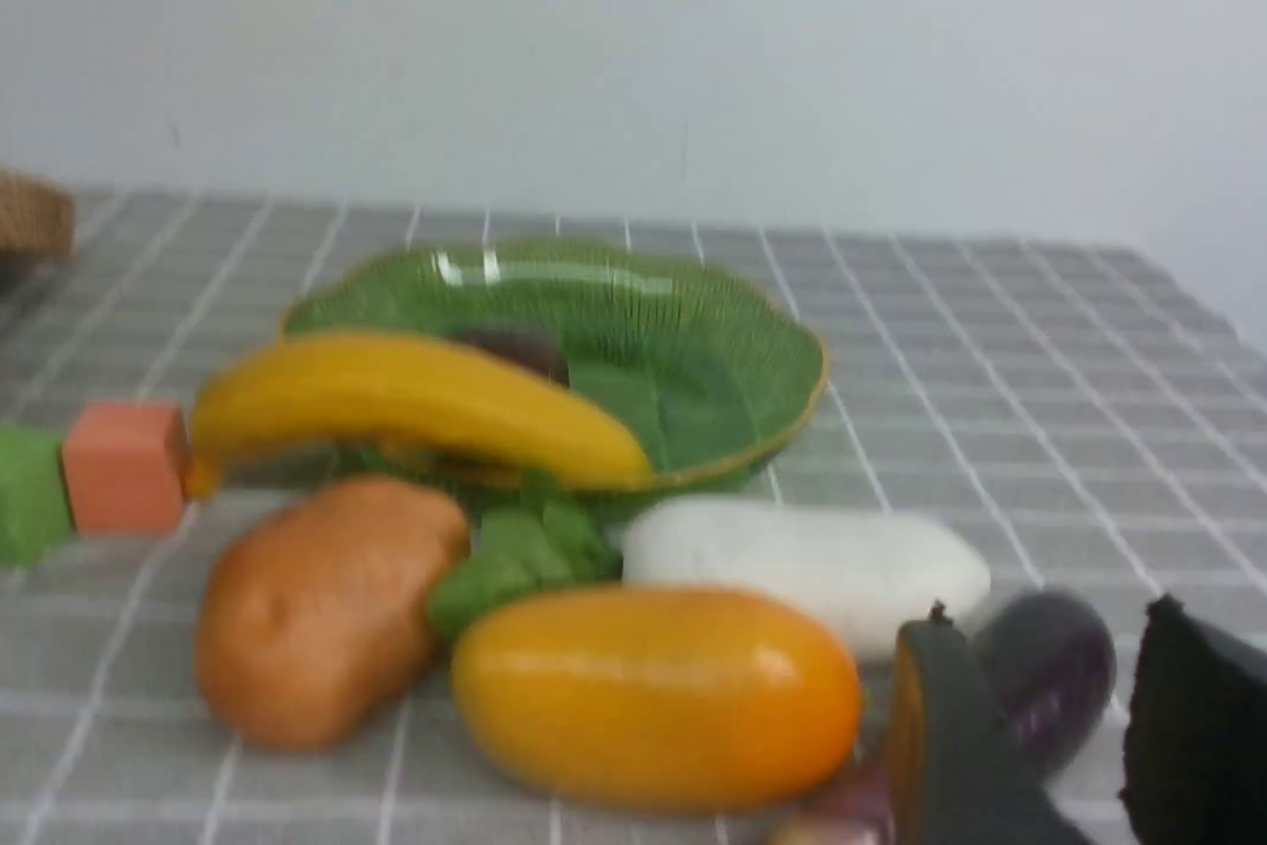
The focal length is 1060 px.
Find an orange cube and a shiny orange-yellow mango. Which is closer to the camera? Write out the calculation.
Orange cube: at (126, 450), depth ≈ 39.7 cm
Shiny orange-yellow mango: at (663, 700), depth ≈ 28.6 cm
Compare the depths: 28.6 < 39.7
Closer: shiny orange-yellow mango
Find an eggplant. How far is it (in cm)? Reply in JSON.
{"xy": [1043, 643], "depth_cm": 33.6}
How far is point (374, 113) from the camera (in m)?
0.720
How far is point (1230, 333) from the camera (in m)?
0.662
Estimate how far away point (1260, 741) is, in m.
0.093
